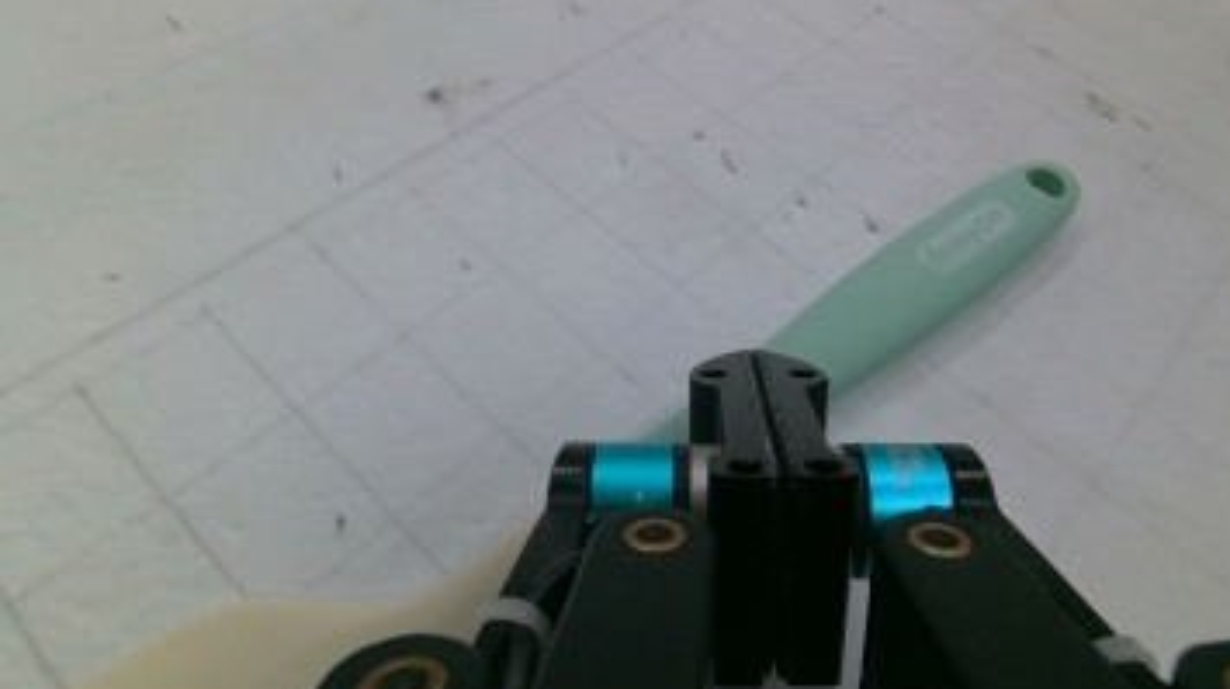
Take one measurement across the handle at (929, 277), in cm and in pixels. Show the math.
True size ~ 1.8 cm
Edges: (899, 235), (956, 314)
Apparent size = sqrt((956 - 899)**2 + (314 - 235)**2) = 97 px
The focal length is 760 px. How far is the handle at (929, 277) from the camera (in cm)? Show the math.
Distance = focal length * true size / apparent size = 760 * 1.8 / 97 = 14.1 cm
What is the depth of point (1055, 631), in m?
0.058
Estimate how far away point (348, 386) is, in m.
0.115
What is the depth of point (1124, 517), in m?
0.118
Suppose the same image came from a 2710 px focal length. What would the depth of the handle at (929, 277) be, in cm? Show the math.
Distance = focal length * true size / apparent size = 2710 * 1.8 / 97 = 50.3 cm
